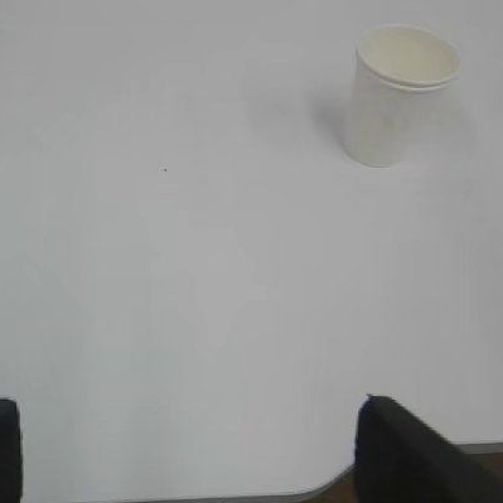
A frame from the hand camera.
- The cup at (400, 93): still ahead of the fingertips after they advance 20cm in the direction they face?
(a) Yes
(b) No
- (a)
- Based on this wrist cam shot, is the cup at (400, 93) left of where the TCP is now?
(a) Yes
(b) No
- (b)
